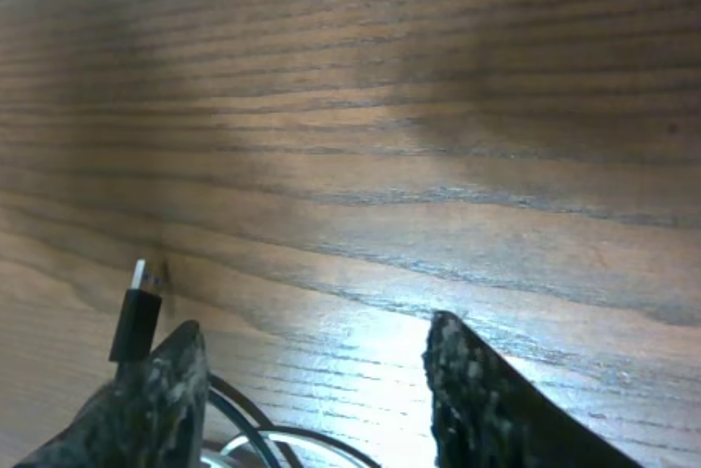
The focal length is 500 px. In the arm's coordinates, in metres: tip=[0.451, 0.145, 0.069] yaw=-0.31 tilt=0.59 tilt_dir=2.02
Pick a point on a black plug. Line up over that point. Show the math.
Black plug: at (136, 320)
Spot straight below the gripper: (403, 292)
Gap right in the picture ≈ -0.097 m
Gap up in the picture ≈ -0.016 m
Picture right, in the arm's axes = (cos(yaw), sin(yaw)) = (cos(-0.31), sin(-0.31)) = (0.952, -0.305)
Picture up, in the arm's axes = (-sin(yaw), cos(yaw)) = (0.305, 0.952)
Move = gap right × picture right + gap up × picture up = -0.097 × (0.952, -0.305) + (-0.016) × (0.305, 0.952) = (-0.097, 0.014) m
Goal = tip + move = (0.451, 0.145) + (-0.097, 0.014) = (0.354, 0.159) m
Distance to move = √((-0.097)² + 0.014²) = 0.098 m
Lined up before moving (within 0.02 m)? 0.098 ≥ 0.02, so no
